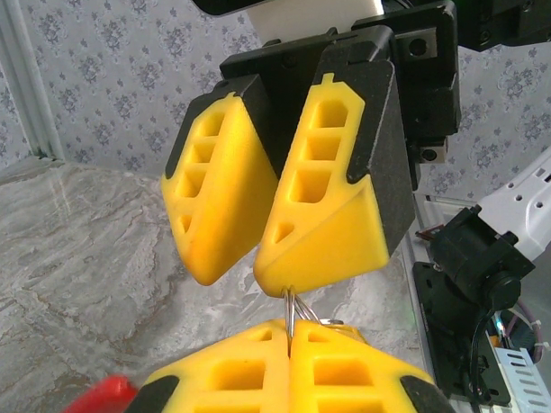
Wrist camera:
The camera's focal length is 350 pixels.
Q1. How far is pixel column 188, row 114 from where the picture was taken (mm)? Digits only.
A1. 135

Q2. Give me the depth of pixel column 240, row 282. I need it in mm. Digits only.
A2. 467

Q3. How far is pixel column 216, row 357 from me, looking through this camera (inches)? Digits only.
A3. 2.8

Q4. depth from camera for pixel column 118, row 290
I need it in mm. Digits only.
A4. 443

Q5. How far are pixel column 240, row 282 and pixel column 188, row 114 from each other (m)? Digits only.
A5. 0.359

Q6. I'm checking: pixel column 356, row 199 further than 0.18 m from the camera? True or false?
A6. false

